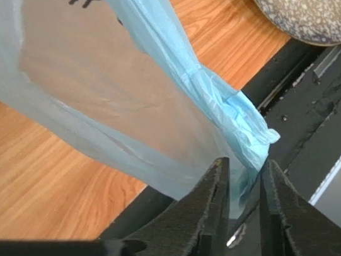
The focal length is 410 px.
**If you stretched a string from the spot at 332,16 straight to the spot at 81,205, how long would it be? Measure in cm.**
~32.0 centimetres

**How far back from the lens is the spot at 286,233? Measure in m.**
~0.079 metres

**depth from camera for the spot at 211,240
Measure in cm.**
~8.1 centimetres

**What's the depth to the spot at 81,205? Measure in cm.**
~32.1 centimetres

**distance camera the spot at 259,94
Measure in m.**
~0.400 metres

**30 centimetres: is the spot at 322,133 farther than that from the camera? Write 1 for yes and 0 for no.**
1

